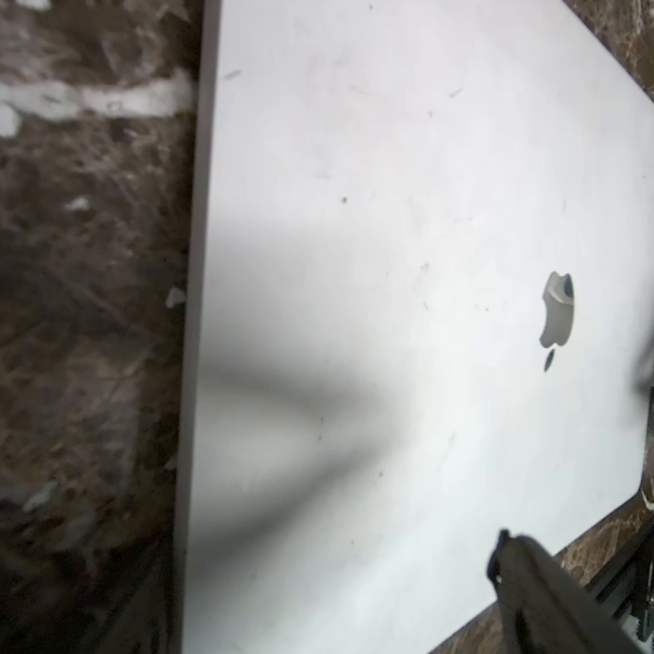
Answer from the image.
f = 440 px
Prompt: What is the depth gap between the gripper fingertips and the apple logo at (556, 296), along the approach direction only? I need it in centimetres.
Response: Roughly 10.0 cm.

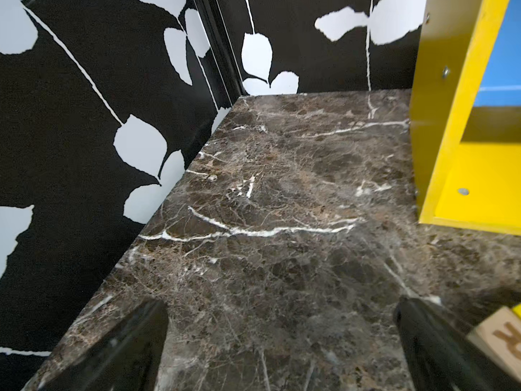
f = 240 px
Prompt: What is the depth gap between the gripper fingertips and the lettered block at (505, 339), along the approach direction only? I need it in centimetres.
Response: Roughly 3.2 cm.

